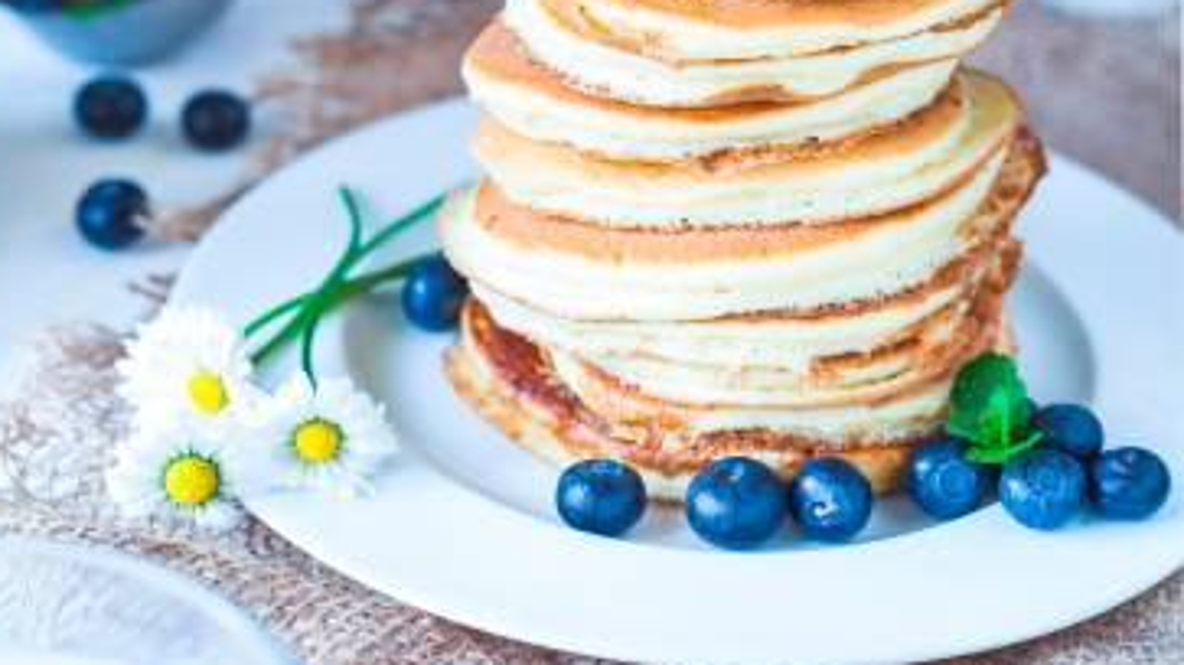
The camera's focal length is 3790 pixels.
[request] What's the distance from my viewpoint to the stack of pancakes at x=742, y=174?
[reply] 0.586 metres
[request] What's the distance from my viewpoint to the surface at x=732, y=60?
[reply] 0.577 metres
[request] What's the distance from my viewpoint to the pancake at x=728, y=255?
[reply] 0.588 metres
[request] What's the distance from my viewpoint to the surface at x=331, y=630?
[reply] 0.583 metres
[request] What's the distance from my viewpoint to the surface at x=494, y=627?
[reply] 0.569 metres
